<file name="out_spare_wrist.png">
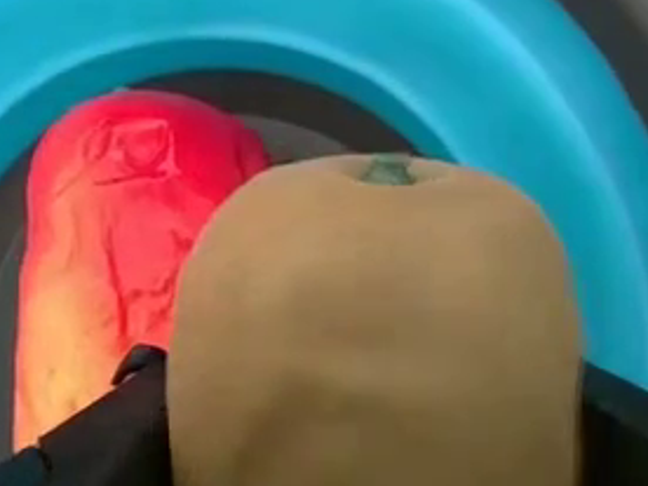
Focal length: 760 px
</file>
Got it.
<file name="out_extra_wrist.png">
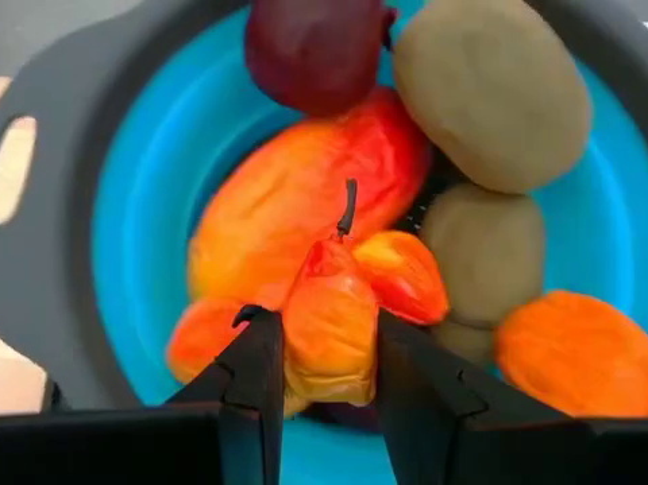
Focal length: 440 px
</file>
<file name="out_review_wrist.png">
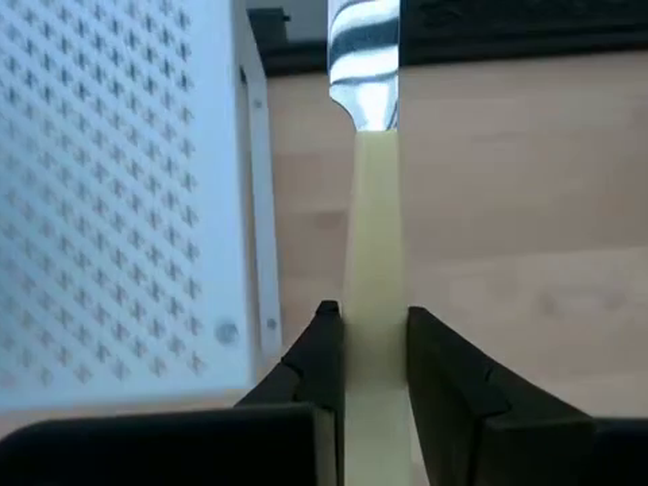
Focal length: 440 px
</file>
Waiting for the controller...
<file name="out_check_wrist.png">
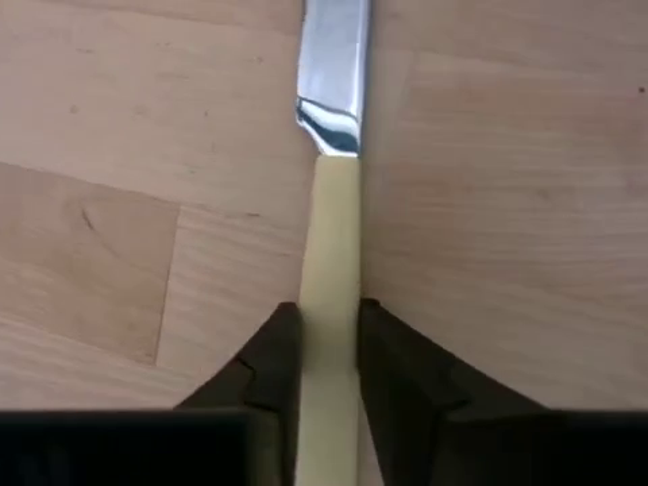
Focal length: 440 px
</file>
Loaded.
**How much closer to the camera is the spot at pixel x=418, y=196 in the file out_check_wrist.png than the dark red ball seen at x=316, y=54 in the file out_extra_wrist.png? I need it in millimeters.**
60 mm

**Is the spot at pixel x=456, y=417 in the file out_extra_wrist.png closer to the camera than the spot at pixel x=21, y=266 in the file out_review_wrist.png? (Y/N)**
Y

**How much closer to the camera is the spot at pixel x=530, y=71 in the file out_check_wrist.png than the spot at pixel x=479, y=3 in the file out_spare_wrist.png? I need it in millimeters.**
54 mm

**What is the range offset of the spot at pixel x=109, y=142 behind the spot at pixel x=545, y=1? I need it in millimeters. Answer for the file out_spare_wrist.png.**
28 mm

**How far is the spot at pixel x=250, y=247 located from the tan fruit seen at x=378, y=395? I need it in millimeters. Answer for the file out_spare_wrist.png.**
19 mm

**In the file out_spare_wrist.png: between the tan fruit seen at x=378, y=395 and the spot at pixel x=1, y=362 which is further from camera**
The spot at pixel x=1, y=362

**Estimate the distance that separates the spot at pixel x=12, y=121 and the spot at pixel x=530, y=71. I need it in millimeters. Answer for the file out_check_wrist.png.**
96 mm

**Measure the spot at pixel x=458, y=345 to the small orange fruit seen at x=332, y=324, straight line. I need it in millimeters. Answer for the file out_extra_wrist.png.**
80 mm

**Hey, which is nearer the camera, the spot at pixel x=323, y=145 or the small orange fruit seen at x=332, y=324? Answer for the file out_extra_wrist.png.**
The small orange fruit seen at x=332, y=324

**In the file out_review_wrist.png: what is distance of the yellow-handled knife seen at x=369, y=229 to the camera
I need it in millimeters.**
99 mm

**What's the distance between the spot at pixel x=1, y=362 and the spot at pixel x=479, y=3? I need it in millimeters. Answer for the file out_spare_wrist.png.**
143 mm

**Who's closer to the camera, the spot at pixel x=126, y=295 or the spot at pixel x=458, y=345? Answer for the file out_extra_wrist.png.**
The spot at pixel x=126, y=295

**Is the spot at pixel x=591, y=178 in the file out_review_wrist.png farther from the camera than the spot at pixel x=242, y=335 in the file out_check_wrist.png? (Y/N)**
Y

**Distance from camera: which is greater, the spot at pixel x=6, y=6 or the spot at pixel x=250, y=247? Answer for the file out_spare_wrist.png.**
The spot at pixel x=6, y=6

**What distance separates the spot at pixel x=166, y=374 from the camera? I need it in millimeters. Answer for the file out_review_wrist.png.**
188 mm

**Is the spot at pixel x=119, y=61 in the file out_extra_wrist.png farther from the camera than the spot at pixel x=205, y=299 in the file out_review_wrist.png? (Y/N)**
N

